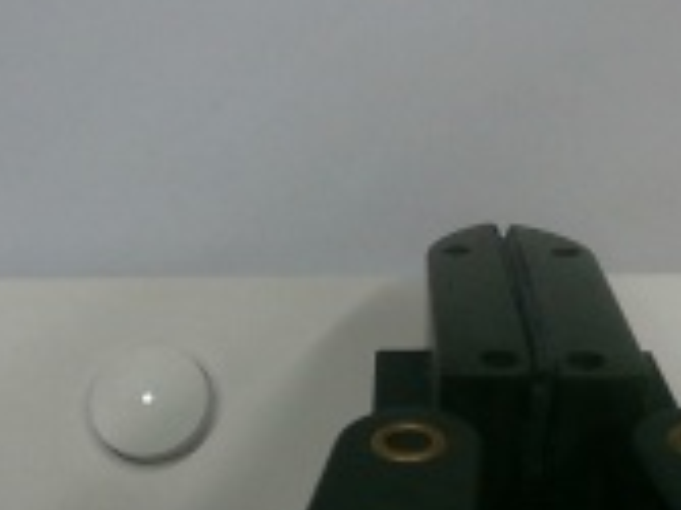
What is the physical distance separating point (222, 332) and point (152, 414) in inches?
0.55

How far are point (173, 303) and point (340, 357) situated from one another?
2.4 cm

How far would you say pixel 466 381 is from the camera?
0.080 meters

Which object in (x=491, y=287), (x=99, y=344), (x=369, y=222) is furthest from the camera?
(x=369, y=222)

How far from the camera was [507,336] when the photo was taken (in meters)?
0.085

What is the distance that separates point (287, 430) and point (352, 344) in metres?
0.014

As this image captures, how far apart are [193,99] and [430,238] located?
52 mm

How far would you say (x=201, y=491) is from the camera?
0.110m

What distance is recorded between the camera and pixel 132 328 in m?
0.120

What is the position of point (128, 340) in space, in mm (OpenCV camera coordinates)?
(-27, 12, 119)

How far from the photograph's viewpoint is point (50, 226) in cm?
16.1

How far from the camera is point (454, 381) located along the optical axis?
8.0cm

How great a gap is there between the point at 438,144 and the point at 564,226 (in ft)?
0.091

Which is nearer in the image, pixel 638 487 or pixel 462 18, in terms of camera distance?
pixel 638 487

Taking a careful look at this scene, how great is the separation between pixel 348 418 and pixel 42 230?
0.245ft

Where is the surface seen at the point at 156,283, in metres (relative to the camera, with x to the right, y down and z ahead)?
(-0.024, 0.004, 0.123)

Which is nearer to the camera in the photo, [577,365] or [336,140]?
[577,365]

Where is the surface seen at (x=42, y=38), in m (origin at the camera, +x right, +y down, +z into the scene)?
(-0.055, -0.040, 0.179)

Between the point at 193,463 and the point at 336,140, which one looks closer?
the point at 193,463

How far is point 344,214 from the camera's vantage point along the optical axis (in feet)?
0.519

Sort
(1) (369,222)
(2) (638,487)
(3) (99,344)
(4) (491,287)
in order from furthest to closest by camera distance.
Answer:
(1) (369,222) > (3) (99,344) > (4) (491,287) > (2) (638,487)

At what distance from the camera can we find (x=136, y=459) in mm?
111

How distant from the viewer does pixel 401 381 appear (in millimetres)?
92
